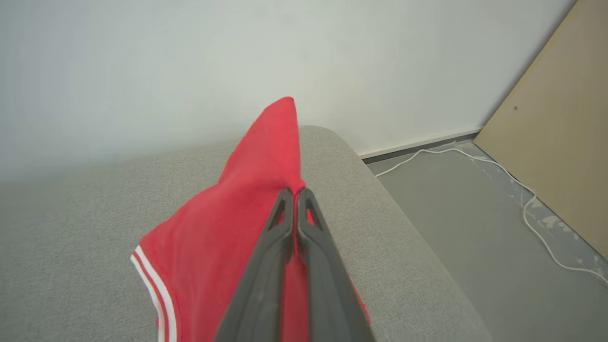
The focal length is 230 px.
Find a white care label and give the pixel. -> I can't spot any white care label.
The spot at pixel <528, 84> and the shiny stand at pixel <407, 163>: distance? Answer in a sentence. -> I'd need a view that shows the shiny stand, and this one doesn't.
Locate the tan board with one point. -> <560, 133>
Point to the floor, then give the depth in inches. -> <465, 223>, 26.4 inches
Is the camera closer to the spot at pixel <116, 147> than to the wall at pixel <190, 57>? Answer yes or no. -> no
